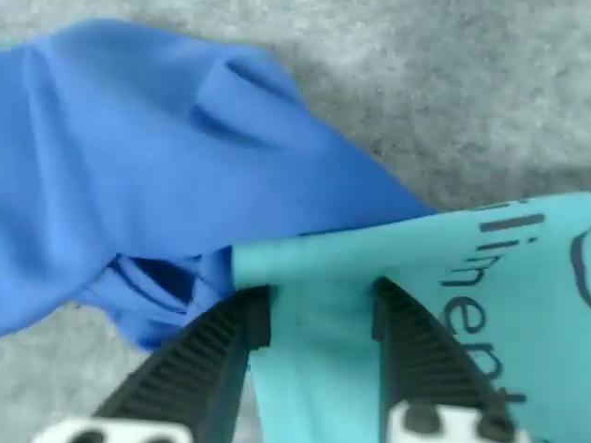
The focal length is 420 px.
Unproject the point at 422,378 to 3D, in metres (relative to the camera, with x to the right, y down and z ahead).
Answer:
(0.026, 0.032, 0.087)

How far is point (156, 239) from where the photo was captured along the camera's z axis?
117 millimetres

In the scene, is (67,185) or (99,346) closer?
(67,185)

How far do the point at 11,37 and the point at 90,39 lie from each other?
0.080m

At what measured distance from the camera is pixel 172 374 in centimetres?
9.1

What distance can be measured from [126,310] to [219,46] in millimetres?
92

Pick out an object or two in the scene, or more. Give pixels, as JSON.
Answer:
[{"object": "blue shirt", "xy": [119, 157]}]

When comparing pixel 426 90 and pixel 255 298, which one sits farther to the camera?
pixel 426 90

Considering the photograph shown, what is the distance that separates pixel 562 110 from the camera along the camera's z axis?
142 millimetres

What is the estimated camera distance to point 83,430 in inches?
2.81

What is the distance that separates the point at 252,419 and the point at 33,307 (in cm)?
8.2

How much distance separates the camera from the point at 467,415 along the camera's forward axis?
0.075m

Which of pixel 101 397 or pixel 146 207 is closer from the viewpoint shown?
pixel 146 207

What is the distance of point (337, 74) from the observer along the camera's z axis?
155 millimetres

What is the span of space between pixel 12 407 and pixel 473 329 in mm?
173

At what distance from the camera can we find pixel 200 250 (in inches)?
4.41

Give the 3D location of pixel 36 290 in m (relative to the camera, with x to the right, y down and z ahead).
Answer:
(-0.083, 0.022, 0.135)

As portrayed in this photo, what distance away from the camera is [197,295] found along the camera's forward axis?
0.414 ft
